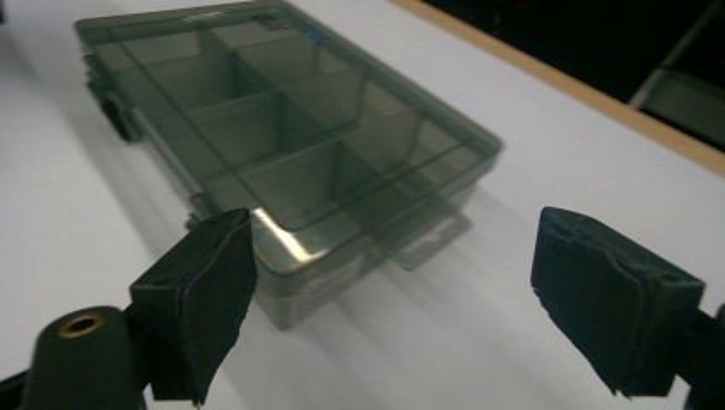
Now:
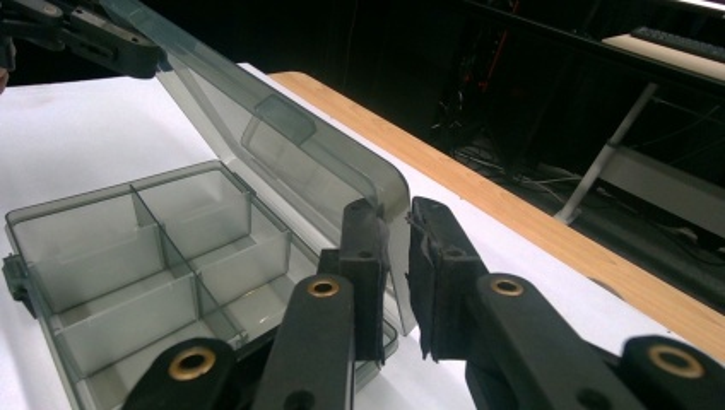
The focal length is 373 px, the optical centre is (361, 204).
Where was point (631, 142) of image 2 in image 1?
[686, 66]
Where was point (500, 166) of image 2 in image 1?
hidden
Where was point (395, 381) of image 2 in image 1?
[481, 216]
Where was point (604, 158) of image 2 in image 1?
[653, 83]
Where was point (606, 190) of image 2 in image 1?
hidden
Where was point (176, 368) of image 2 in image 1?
on the gripper
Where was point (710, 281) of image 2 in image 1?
out of view
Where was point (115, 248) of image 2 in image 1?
[191, 68]
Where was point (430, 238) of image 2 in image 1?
on the gripper
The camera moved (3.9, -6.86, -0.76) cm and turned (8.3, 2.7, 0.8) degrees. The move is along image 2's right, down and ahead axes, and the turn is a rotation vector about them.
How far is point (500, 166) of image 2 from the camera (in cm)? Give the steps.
Match in image 1: hidden, so can't triangulate
Depth ~ 183.4 cm
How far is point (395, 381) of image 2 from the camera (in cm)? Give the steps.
Match in image 1: (481, 216)
Lens distortion: small
Without the rotation = (481, 216) rotated by (-8.3, -2.7, -0.8) degrees = (464, 269)
Disparity in y = 269 - 381 = -112 px
Pixels from centre = 269 - 204 = 65 px
Depth = (focal length * move down - pixels from centre * move ahead) / disparity = (373 * (-6.86) - 65 * (-0.76)) / (-112) = (-2558.78 - (-49.4)) / (-112) = -2509.38 / (-112) = 22.4 cm
